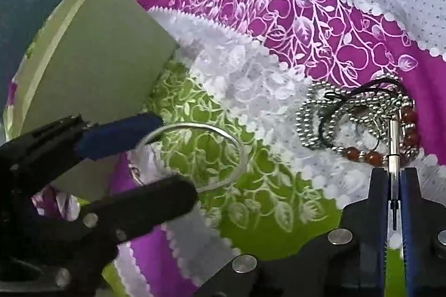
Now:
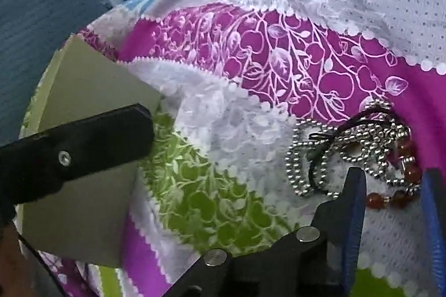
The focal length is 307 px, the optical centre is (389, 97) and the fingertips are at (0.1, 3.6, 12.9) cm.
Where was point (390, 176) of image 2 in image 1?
[391, 139]
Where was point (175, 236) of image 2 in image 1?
[175, 174]
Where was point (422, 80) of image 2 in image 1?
[429, 64]
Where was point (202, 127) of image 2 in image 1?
[219, 76]
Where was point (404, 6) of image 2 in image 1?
out of view
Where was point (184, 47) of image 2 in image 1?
[206, 3]
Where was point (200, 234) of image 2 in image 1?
[201, 174]
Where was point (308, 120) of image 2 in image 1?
[323, 83]
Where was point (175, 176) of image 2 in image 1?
[185, 117]
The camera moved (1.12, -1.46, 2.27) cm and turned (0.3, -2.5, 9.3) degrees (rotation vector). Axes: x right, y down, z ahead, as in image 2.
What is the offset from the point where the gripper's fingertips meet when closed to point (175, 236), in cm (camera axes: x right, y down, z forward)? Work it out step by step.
Match in image 1: (175, 174)
Lens distortion: too large to triangulate
Depth ≈ 14.8 cm
Right of the camera ≈ -13.9 cm
Down from the camera ≈ 9.0 cm
From the fingertips = (right, down, depth) − fingertips = (-13.9, 9.0, 14.8) − (0.1, 3.6, 12.9) = (-14.0, 5.4, 1.9) cm
Between the fingers? no
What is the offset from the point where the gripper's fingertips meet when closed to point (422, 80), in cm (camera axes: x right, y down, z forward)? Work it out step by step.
Match in image 1: (429, 64)
Lens distortion: small
Without the rotation = (429, 64) rotated by (-0.3, 2.5, -9.3) degrees = (437, 58)
Disparity in y = 58 − 80 = -22 px
Pixels from centre = 58 − 97 = -39 px
Depth = (focal length × move down − pixels from centre × move ahead) / disparity = (307 × (-1.46) − (-39) × 2.27) / (-22) = (-448.22 − (-88.53)) / (-22) = -359.69 / (-22) = 16.3 cm
Right of the camera = (x − centre x) × depth / focal length = (422 − 389) × 16.3 / 307 = 1.8 cm
Down from the camera = (y − centre y) × depth / focal length = (80 − 97) × 16.3 / 307 = -0.9 cm
From the fingertips = (right, down, depth) − fingertips = (1.8, -0.9, 16.3) − (0.1, 3.6, 12.9) = (1.7, -4.5, 3.4) cm
Between the fingers? no
